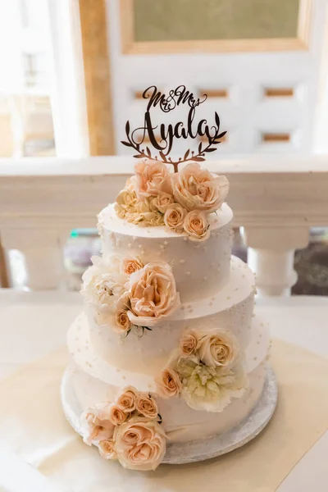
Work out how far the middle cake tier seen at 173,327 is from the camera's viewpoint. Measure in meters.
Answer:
0.994
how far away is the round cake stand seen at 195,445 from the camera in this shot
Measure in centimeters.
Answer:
102.6
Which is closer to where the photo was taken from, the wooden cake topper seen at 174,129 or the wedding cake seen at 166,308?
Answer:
wedding cake
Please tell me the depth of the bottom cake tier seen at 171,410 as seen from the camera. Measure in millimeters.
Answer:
1007
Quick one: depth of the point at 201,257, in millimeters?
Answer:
1010
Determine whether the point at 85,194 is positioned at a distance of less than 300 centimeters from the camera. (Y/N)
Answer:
Y.
